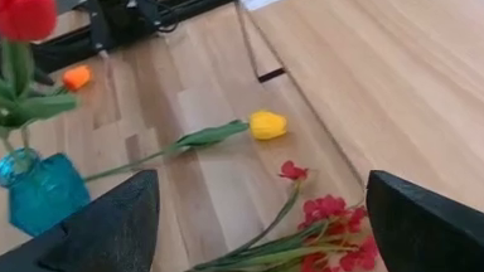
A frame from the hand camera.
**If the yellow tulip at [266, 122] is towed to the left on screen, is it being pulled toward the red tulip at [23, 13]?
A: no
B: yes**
B

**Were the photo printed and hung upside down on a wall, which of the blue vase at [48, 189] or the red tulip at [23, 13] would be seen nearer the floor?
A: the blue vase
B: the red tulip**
B

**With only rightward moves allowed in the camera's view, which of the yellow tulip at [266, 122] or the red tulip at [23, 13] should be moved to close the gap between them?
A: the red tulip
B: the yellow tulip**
A

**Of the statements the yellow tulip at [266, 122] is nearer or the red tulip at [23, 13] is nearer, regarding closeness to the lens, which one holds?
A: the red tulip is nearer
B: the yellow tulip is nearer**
A

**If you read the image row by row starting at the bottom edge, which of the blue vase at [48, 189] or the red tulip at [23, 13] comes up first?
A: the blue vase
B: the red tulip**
A

